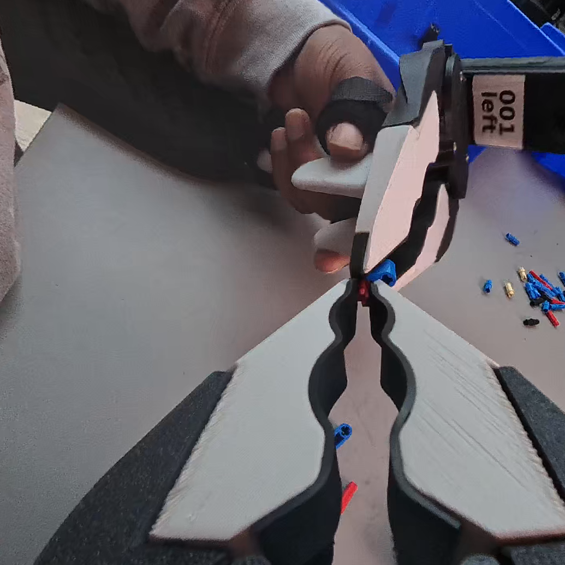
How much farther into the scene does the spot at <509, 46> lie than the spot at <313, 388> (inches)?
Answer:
18.9 inches
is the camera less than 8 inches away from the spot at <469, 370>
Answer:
Yes
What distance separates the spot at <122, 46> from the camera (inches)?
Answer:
12.3 inches
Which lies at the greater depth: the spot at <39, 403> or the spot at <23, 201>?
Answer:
The spot at <23, 201>
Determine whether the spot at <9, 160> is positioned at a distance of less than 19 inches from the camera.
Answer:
Yes
